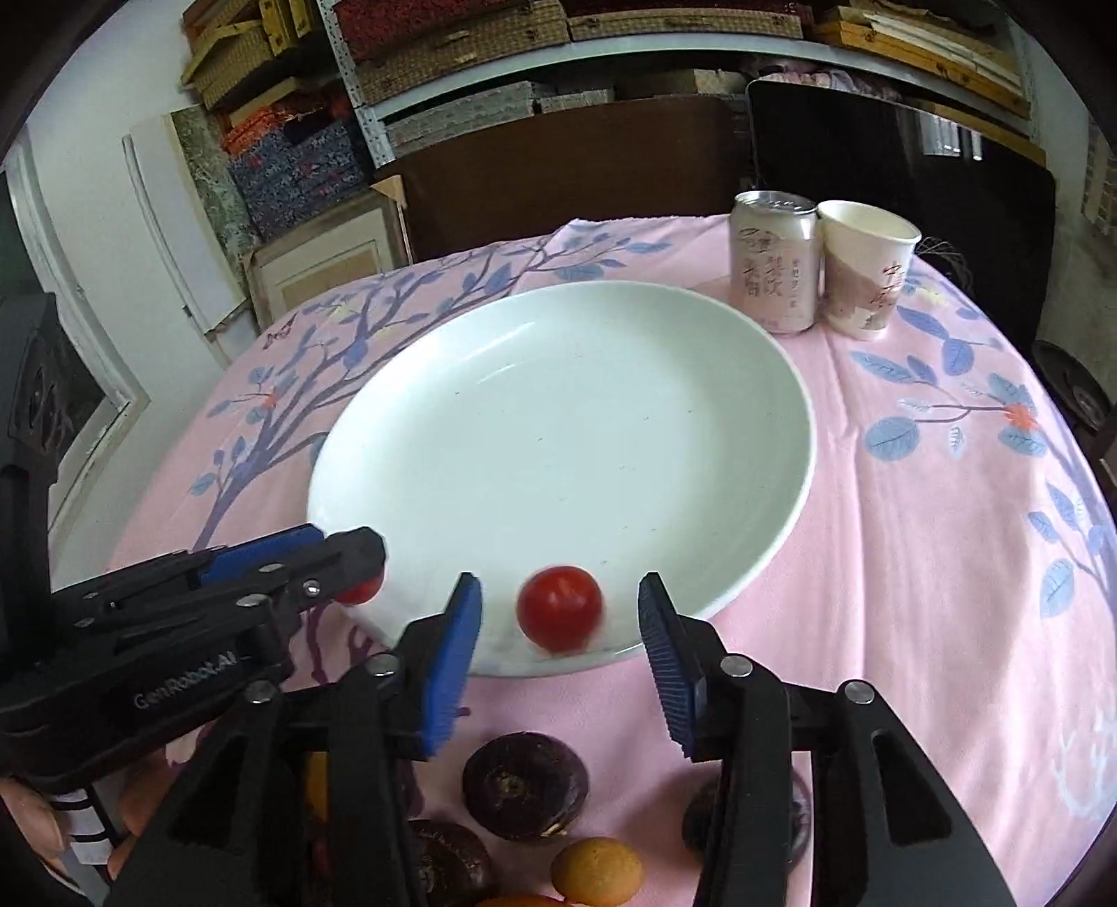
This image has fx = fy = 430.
- the tomato at (560, 605) how wide
(A) 1.4 centimetres
(B) 0.7 centimetres
(C) 2.8 centimetres
(D) 0.3 centimetres
- (C)
- The tomato at (560, 605) to the paper cup at (866, 243), how far?
(A) 7.5 centimetres
(B) 13.9 centimetres
(C) 47.8 centimetres
(D) 25.8 centimetres
- (D)
